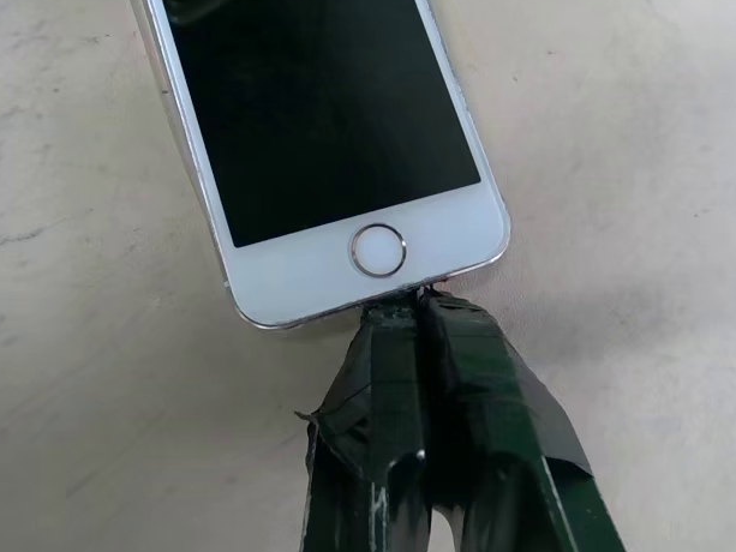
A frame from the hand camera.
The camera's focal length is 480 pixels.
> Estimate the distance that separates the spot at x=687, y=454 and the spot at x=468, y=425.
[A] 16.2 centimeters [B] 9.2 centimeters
B
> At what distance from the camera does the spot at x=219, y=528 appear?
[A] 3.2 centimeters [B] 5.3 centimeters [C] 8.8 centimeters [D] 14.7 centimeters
C
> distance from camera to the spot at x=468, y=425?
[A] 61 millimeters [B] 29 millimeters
A
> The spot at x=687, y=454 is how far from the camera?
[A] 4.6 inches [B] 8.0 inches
A
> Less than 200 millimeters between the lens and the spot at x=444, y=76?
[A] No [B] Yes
B
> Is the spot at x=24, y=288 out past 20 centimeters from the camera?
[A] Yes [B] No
B
